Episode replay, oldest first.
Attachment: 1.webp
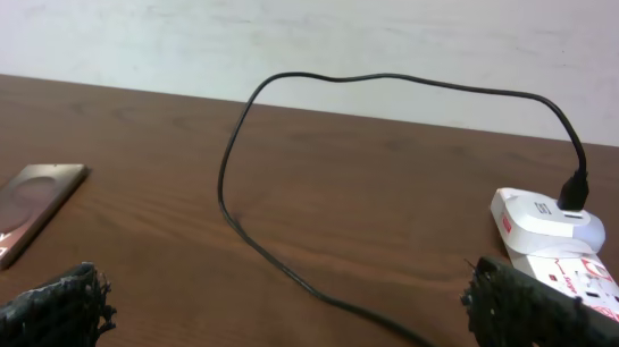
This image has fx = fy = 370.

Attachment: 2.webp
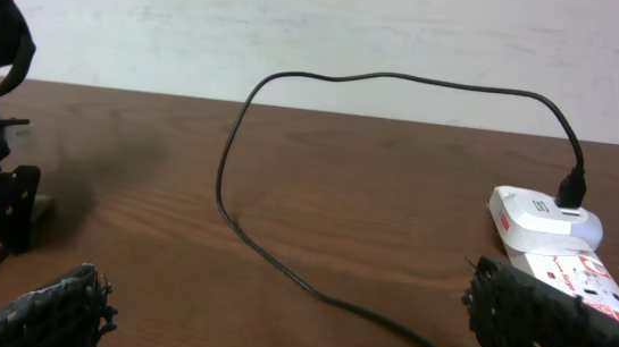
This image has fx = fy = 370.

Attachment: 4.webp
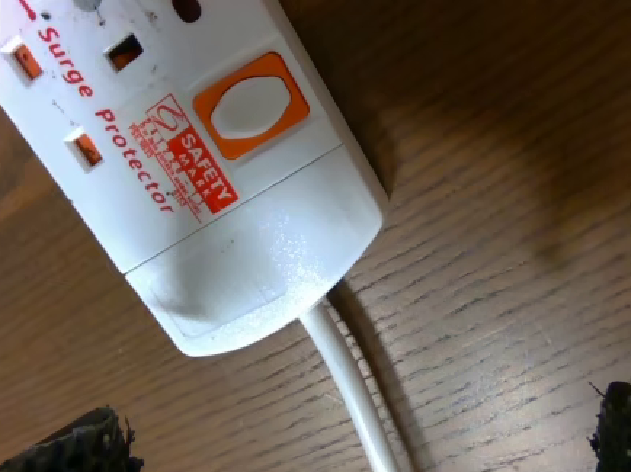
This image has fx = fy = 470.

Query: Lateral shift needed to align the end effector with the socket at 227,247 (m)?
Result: left 0.027m
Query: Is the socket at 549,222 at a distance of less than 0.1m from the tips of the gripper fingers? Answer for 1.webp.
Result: no
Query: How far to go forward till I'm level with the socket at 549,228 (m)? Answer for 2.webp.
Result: 0.172m
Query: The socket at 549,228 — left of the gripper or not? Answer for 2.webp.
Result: no
